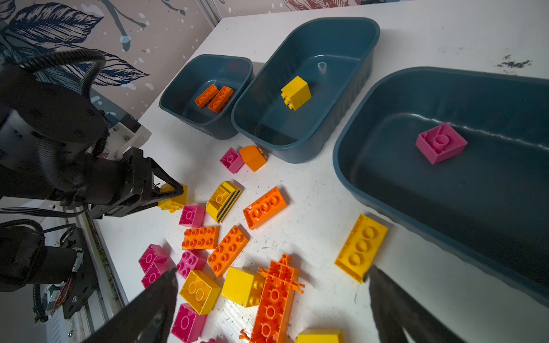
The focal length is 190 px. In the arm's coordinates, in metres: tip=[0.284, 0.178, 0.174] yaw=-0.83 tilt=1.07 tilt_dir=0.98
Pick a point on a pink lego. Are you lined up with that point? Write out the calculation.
Pink lego: at (441, 143)
Where the gripper would land if lowered vertically: (327, 287)
Offset right in the image: about 0.154 m
Offset up in the image: about 0.133 m
Image right, in the arm's axes = (cos(yaw), sin(yaw)) = (cos(-0.83), sin(-0.83)) = (0.675, -0.738)
Image up, in the arm's axes = (-sin(yaw), cos(yaw)) = (0.738, 0.675)
Move = offset right * image right + offset up * image up = 0.154 * (0.675, -0.738) + 0.133 * (0.738, 0.675) = (0.202, -0.024) m
New position = tip + move = (0.284, 0.178) + (0.202, -0.024) = (0.486, 0.154) m
Distance to move = sqrt(0.202^2 + (-0.024)^2) = 0.203 m
Lined up (within 0.02 m)? 0.203 >= 0.02, so no
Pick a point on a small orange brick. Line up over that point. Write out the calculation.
Small orange brick: at (224, 95)
Where the gripper would land if lowered vertically: (327, 287)
Offset right in the image: about -0.181 m
Offset up in the image: about 0.371 m
Image right, in the arm's axes = (cos(yaw), sin(yaw)) = (cos(-0.83), sin(-0.83)) = (0.675, -0.738)
Image up, in the arm's axes = (-sin(yaw), cos(yaw)) = (0.738, 0.675)
Move = offset right * image right + offset up * image up = -0.181 * (0.675, -0.738) + 0.371 * (0.738, 0.675) = (0.152, 0.384) m
New position = tip + move = (0.284, 0.178) + (0.152, 0.384) = (0.436, 0.562) m
Distance to move = sqrt(0.152^2 + 0.384^2) = 0.413 m
Lined up already (within 0.02 m)? 0.413 >= 0.02, so no
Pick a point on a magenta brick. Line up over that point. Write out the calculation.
Magenta brick: at (193, 262)
Where the gripper would land if lowered vertically: (327, 287)
Offset right in the image: about -0.185 m
Offset up in the image: about 0.033 m
Image right, in the arm's axes = (cos(yaw), sin(yaw)) = (cos(-0.83), sin(-0.83)) = (0.675, -0.738)
Image up, in the arm's axes = (-sin(yaw), cos(yaw)) = (0.738, 0.675)
Move = offset right * image right + offset up * image up = -0.185 * (0.675, -0.738) + 0.033 * (0.738, 0.675) = (-0.101, 0.159) m
New position = tip + move = (0.284, 0.178) + (-0.101, 0.159) = (0.183, 0.337) m
Distance to move = sqrt((-0.101)^2 + 0.159^2) = 0.188 m
Lined up already (within 0.02 m)? 0.188 >= 0.02, so no
